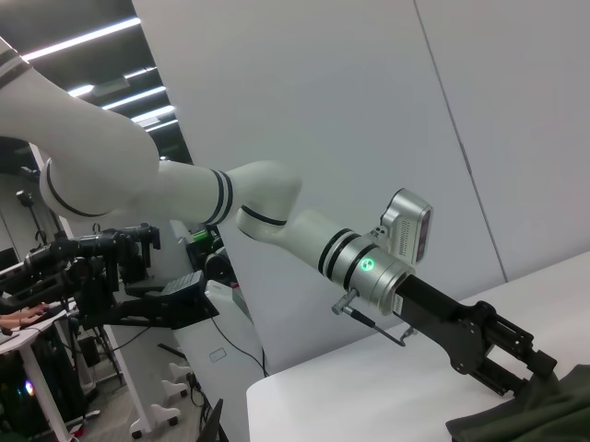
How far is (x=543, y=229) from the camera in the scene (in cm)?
91.1

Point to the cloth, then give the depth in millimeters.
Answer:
(534,414), 469 millimeters

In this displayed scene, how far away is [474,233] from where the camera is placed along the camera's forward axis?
89.8cm

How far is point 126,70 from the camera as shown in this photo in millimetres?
5096

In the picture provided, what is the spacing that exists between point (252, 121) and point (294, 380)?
0.386 meters

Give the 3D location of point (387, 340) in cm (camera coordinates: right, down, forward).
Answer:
(12.8, 17.2, 82.3)

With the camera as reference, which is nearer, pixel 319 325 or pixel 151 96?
pixel 319 325

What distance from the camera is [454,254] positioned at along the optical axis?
2.945 feet

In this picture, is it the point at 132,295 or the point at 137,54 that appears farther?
the point at 137,54

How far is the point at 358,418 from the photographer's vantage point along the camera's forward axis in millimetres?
611

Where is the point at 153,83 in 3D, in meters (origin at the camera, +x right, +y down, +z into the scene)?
(-1.361, -1.302, 5.202)

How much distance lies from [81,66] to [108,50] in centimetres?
33.0

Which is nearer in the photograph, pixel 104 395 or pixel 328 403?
pixel 328 403

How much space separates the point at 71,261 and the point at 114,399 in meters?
2.265

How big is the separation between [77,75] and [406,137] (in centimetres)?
475.3

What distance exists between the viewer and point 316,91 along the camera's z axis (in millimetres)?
845

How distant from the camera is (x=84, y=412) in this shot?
337.4cm

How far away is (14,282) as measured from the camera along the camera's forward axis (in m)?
1.527
